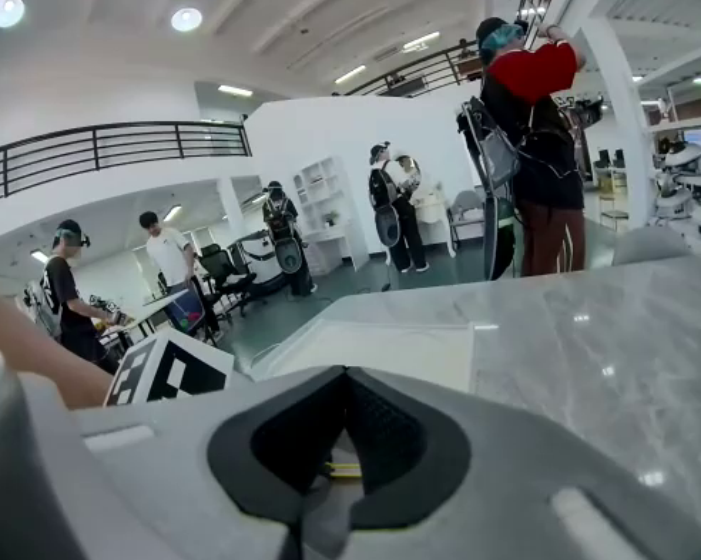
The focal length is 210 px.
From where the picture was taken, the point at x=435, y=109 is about 7.9 ft away.
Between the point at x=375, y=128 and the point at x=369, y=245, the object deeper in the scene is the point at x=369, y=245.
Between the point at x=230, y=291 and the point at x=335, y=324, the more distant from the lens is the point at x=230, y=291.
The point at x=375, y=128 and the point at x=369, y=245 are 6.2 ft apart.
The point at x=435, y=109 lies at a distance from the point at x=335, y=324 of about 11.3 ft.
